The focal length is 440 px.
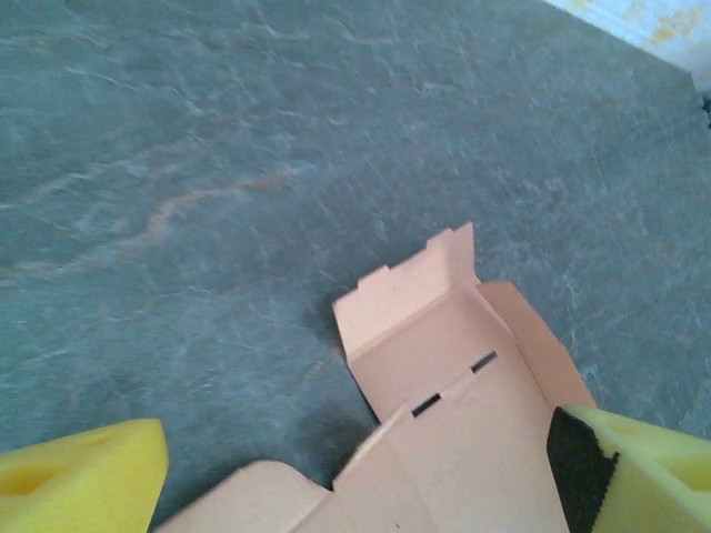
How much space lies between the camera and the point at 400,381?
0.246 metres

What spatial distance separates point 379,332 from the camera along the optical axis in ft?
0.810

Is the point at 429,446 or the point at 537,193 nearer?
the point at 429,446

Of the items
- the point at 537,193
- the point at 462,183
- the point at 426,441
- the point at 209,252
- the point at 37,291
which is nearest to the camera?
the point at 37,291

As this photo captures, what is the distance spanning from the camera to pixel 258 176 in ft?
0.790

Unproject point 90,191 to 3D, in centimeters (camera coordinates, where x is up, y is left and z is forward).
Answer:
(3.5, 11.9, 19.8)

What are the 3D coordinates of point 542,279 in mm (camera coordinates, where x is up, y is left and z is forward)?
(-9, -146, 330)

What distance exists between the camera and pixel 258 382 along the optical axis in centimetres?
21.2

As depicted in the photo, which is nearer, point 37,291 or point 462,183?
point 37,291

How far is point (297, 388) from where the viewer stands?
8.66 inches

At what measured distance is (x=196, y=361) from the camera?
201 millimetres

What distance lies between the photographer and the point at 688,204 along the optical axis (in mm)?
478

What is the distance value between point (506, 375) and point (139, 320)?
0.697 feet

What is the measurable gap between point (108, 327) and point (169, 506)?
0.080m

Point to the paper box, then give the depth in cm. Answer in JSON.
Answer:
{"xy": [444, 366], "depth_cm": 25.9}

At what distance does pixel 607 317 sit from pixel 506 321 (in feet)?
0.454

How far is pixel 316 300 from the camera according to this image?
237 millimetres

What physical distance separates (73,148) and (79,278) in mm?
62
